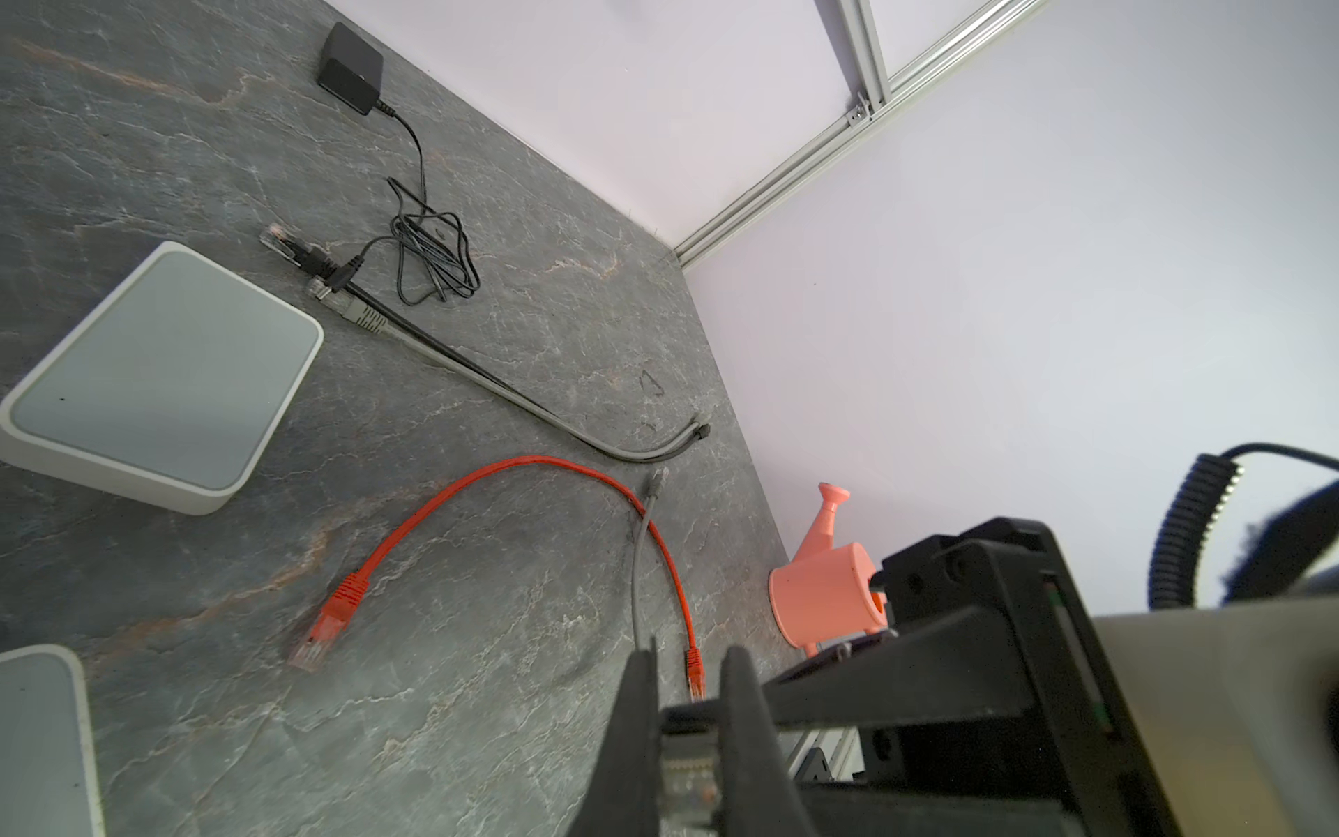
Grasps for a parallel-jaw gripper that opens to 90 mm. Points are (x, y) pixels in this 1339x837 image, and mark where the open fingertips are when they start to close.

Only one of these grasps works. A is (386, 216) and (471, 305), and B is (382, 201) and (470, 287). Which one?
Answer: A

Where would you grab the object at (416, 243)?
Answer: [[386, 267], [441, 229]]

